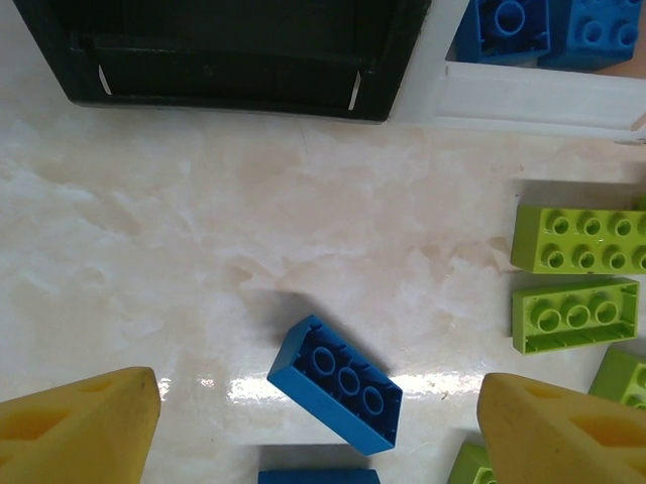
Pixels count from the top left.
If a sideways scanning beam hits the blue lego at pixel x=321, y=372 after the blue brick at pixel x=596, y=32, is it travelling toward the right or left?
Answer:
left
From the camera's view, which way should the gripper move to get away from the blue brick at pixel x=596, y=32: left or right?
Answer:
left
